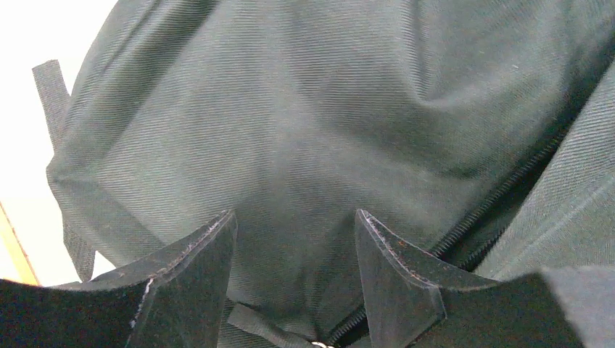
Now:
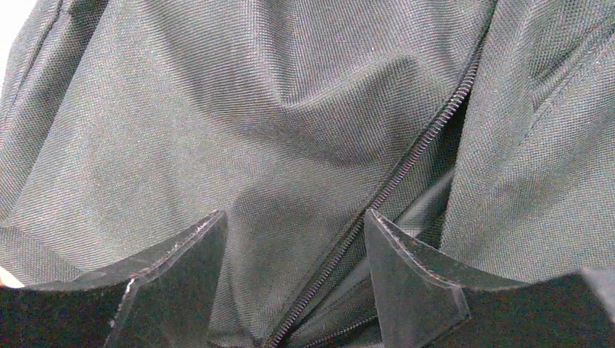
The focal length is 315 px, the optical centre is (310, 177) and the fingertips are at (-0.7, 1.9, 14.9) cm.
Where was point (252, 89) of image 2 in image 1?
[383, 82]
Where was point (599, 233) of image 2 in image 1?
out of view
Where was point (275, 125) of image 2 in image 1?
[396, 123]
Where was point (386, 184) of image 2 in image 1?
[483, 199]
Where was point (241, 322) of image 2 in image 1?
[307, 308]
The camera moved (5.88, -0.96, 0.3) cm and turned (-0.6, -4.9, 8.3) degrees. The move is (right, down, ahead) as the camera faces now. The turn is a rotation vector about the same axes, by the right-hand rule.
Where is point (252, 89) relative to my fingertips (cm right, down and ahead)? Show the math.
Same point in image 1: (383, 82)
Lens distortion: small
With the camera's turn undone = (383, 82) rotated by (0.6, 4.9, -8.3) degrees = (397, 64)
Shift in x = 397 - 252 = 145 px
Pixels from centre = 397 - 310 = 87 px
Depth = (focal length * move right - pixels from centre * move ahead) / shift = (315 * 5.88 - 87 * 0.3) / 145 = (1852.2 - 26.1) / 145 = 1826.1 / 145 = 12.6 cm
Right of the camera = (x - centre x) * depth / focal length = (252 - 310) * 12.6 / 315 = -2.3 cm
Down from the camera = (y - centre y) * depth / focal length = (89 - 177) * 12.6 / 315 = -3.5 cm
Offset = (right, down, depth) - fingertips = (-2.3, -3.5, 12.6) - (-0.7, 1.9, 14.9) = (-1.6, -5.4, -2.3) cm
Would the fingertips close on that exact spot? no
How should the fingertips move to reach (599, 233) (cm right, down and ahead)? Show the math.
Same point in image 1: out of view, so can't triangulate
Depth by eye ≈ 13.9 cm
Right of the camera ≈ 12.9 cm
Down from the camera ≈ 2.5 cm
Offset = (right, down, depth) - fingertips = (12.9, 2.5, 13.9) - (-0.7, 1.9, 14.9) = (13.6, 0.6, -1.0) cm
Would the fingertips close on that exact spot? no
